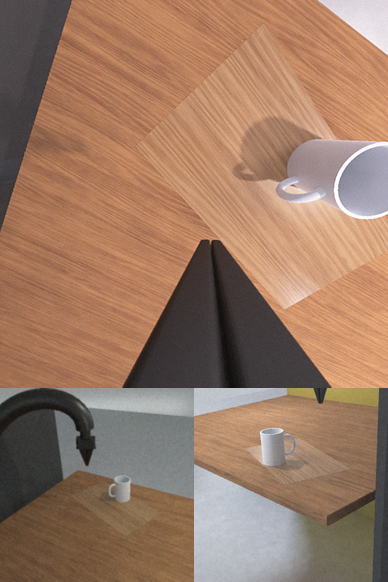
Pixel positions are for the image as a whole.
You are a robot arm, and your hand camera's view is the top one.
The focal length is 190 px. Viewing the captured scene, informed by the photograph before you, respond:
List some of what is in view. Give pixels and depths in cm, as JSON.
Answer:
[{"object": "mug", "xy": [354, 181], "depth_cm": 24.8}]

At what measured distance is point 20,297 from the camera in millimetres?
373

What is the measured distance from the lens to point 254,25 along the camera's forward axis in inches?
9.34

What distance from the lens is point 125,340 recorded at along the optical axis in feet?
1.310

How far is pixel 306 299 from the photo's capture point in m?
0.355

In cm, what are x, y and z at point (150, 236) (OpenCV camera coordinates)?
(-7.3, 7.1, 32.6)

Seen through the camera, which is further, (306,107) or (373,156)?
(306,107)

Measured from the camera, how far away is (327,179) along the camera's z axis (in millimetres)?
195

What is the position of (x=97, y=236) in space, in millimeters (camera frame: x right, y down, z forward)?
(-163, 71, 329)

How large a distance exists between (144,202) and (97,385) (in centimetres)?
46.5

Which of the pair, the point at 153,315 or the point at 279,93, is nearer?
the point at 279,93

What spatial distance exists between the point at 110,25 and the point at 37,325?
54.5 cm

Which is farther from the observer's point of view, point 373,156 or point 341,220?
point 341,220

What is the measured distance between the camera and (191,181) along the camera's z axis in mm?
297

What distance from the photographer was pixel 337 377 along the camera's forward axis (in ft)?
1.353

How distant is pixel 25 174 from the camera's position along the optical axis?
0.990 feet

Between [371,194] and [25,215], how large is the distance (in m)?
0.492

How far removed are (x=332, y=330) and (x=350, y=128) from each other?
375mm
